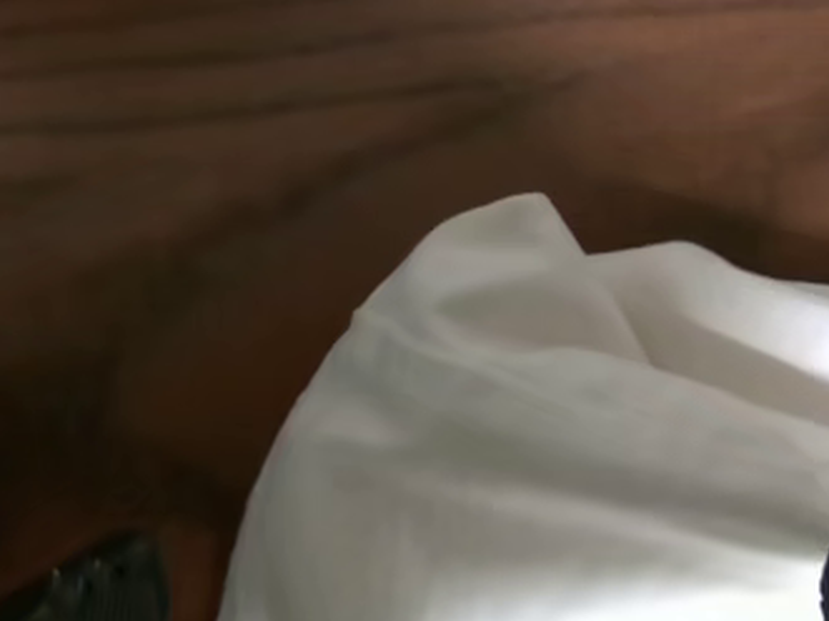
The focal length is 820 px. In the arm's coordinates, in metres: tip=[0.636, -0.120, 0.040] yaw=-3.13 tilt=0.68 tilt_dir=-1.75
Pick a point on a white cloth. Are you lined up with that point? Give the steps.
White cloth: pixel (597, 434)
Where the gripper would land, going straight down: (466, 545)
Offset right in the image ≈ 0.020 m
Offset up in the image ≈ 0.016 m
Image right, in the arm's axes = (cos(yaw), sin(yaw)) = (cos(-3.13), sin(-3.13)) = (-1.000, -0.012)
Image up, in the arm's axes = (-sin(yaw), cos(yaw)) = (0.012, -1.000)
Move = offset right × image right + offset up × image up = 0.020 × (-1.000, -0.012) + 0.016 × (0.012, -1.000) = (-0.020, -0.016) m
Goal = tip + move = (0.636, -0.120) + (-0.020, -0.016) = (0.616, -0.136) m
Length of the move = √((-0.020)² + (-0.016)²) = 0.026 m
Lined up (within 0.02 m)? 0.026 ≥ 0.02, so no
